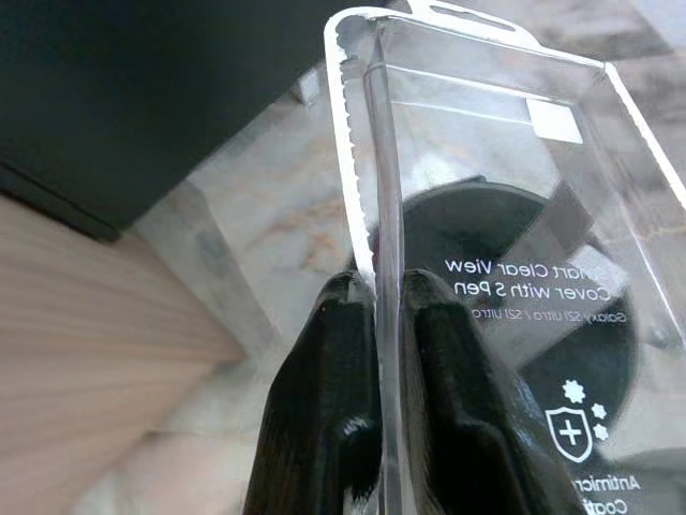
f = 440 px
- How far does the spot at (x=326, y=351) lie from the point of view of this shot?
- ~0.066 m
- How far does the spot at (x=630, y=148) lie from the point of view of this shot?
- ~0.150 m
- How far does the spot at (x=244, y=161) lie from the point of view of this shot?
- ~0.833 m
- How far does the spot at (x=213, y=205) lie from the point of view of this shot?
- ~0.811 m
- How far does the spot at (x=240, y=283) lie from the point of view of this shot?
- ~0.763 m
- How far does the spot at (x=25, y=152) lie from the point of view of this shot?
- ~0.337 m
